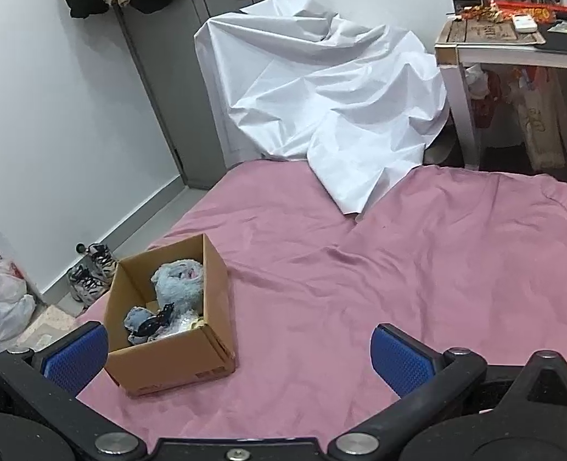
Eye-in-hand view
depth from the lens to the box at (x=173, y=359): 45.7cm
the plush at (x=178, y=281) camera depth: 56.4cm
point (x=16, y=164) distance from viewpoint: 128.9cm
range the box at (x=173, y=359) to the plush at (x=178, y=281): 13.6cm
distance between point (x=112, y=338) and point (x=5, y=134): 117.8cm
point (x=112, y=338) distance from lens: 50.5cm
